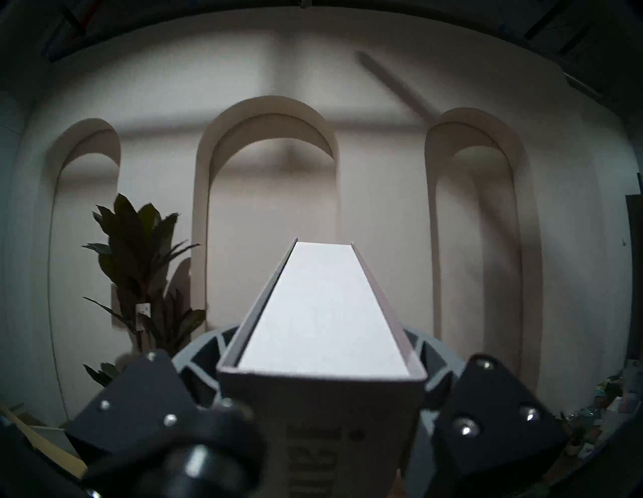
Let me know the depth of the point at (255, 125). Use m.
Roughly 1.51 metres.
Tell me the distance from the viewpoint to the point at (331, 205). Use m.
Roughly 1.49 metres.
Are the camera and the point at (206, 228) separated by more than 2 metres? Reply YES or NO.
NO.
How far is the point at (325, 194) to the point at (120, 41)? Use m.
Roughly 1.98 metres.
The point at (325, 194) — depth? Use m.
Roughly 1.49 metres.
